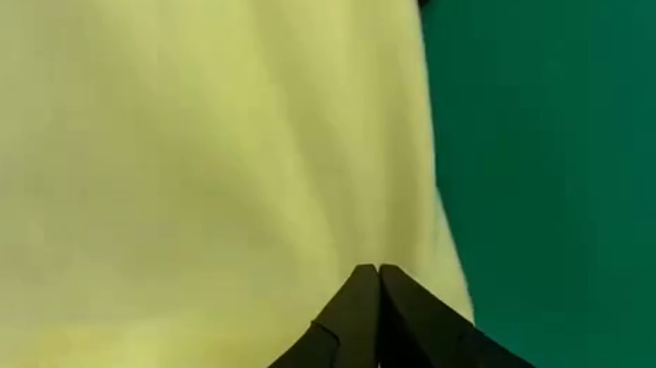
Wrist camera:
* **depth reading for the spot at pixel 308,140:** 14.3 centimeters
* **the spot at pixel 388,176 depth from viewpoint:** 14.3 centimeters
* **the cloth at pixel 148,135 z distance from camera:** 14.2 centimeters
